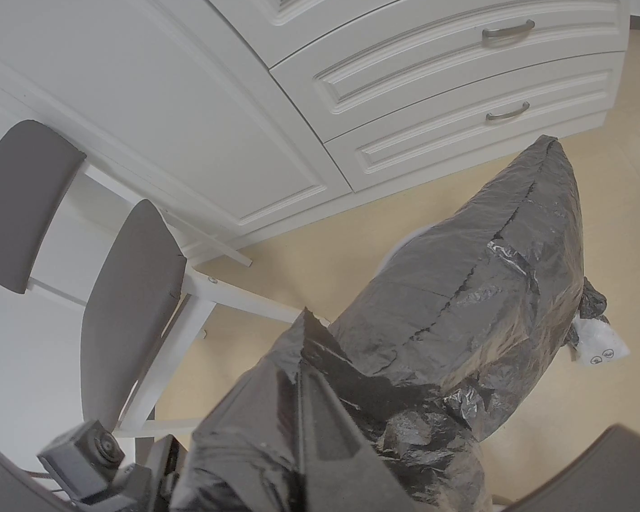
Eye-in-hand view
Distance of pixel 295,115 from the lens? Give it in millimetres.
That's 383 millimetres.

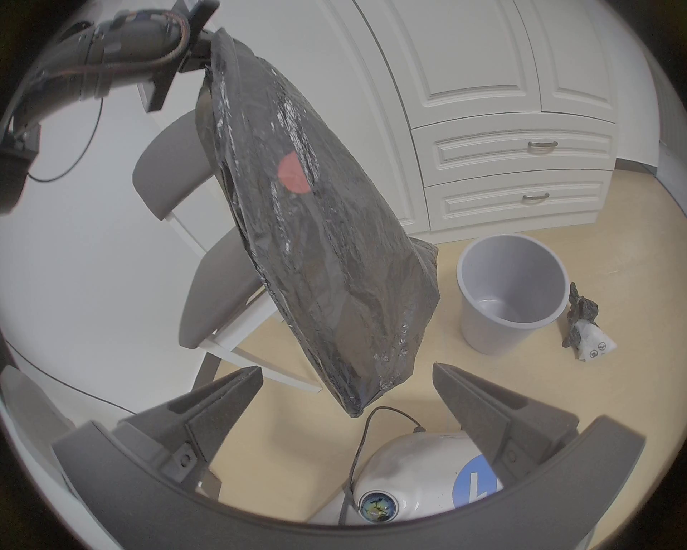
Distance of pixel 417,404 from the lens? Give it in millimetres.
That's 401 millimetres.

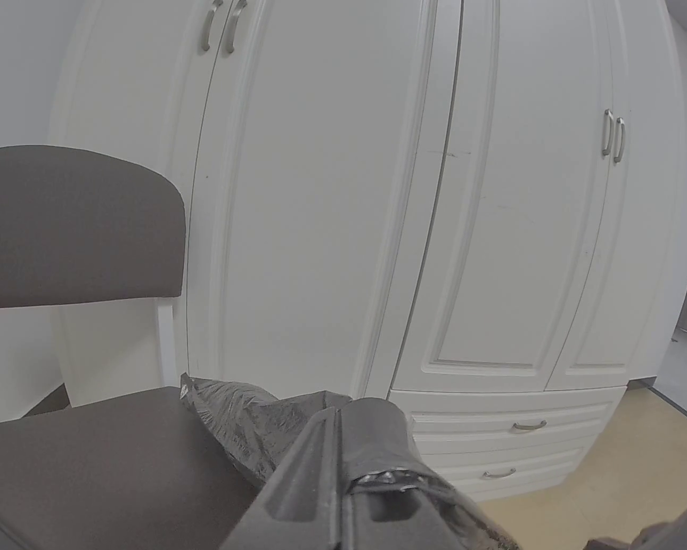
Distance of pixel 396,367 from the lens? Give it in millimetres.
That's 506 millimetres.

